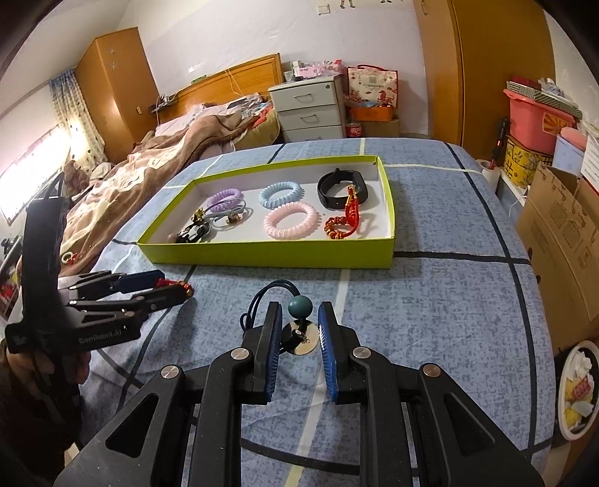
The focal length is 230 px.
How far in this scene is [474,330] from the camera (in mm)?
117

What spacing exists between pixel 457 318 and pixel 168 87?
107.63 inches

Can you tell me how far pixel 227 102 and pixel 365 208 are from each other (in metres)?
1.927

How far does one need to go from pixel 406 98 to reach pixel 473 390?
71.82 inches

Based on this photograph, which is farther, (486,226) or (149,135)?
(149,135)

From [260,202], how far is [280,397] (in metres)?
0.214

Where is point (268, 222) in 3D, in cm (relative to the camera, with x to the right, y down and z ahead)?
(-3.1, -3.0, 23.5)

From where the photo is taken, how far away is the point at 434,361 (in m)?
0.115

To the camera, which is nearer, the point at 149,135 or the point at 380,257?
the point at 380,257

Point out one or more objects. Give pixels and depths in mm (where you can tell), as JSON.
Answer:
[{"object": "dark cord necklace", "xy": [270, 295]}, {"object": "brown blanket", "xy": [149, 175], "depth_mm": 689}, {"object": "pink bin", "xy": [535, 120]}, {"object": "teal bead", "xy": [300, 306], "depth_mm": 118}, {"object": "silver disc", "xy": [304, 343], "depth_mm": 113}]

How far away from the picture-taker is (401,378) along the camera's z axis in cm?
6.6

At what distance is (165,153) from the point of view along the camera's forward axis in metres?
1.090

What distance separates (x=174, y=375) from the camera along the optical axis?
6.2 centimetres

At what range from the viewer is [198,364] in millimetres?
148

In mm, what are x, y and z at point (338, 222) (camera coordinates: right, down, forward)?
(38, -27, 213)

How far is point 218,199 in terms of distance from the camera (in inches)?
12.50

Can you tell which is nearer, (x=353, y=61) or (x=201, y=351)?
(x=201, y=351)

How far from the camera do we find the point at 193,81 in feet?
5.104
